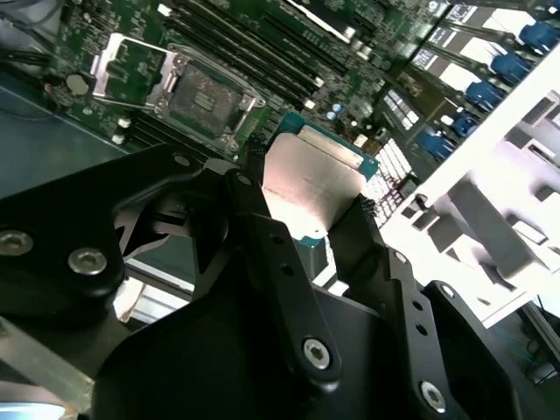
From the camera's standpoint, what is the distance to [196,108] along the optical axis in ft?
1.136

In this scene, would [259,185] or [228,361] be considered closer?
[228,361]

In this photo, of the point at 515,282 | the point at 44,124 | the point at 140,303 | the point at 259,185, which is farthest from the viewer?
the point at 140,303

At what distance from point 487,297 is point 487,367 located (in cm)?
50.5

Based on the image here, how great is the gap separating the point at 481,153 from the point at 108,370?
21.9 centimetres

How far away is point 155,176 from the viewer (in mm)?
93

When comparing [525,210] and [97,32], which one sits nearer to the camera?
[97,32]

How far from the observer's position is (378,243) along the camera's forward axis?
126 millimetres

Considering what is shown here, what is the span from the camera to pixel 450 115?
235 millimetres

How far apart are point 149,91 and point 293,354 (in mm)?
341

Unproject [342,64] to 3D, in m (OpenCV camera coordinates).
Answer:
(0.059, -0.134, 0.321)

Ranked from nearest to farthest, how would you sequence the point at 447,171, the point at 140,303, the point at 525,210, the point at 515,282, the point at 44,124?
1. the point at 447,171
2. the point at 515,282
3. the point at 44,124
4. the point at 525,210
5. the point at 140,303

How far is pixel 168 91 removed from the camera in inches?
13.16

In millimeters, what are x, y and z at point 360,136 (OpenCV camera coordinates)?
(82, -71, 344)

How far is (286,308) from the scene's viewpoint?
0.221ft

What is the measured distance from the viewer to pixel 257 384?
61mm

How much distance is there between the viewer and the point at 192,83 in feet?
1.091

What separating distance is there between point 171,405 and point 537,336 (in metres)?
1.441

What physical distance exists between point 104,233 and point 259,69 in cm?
28.9

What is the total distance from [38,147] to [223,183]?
0.917 ft

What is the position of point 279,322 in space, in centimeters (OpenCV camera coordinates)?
(0.0, 2.1, 6.4)

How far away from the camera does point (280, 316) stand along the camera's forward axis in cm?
6.5

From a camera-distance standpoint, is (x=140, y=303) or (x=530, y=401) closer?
(x=530, y=401)
